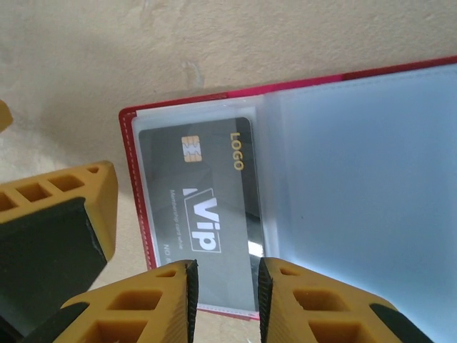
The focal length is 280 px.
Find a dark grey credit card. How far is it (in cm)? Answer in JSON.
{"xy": [198, 164], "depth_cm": 11.9}
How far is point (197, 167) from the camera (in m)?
0.120
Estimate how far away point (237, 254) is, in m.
0.122
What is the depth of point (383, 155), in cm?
9.5
